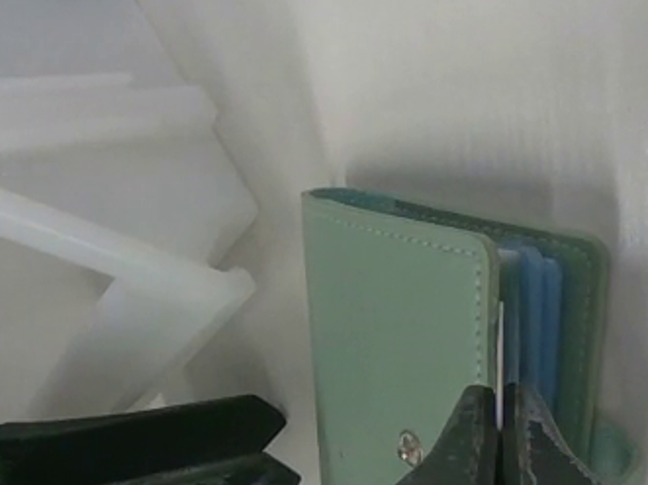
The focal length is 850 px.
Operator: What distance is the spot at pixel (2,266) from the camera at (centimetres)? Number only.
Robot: 31.0
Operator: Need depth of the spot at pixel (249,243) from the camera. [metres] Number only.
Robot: 0.258
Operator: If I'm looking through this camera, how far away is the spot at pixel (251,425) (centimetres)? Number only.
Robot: 25.2
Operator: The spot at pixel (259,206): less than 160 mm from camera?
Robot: No
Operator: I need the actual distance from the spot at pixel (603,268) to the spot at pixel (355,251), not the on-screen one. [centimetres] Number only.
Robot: 5.5
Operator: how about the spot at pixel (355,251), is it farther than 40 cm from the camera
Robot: No
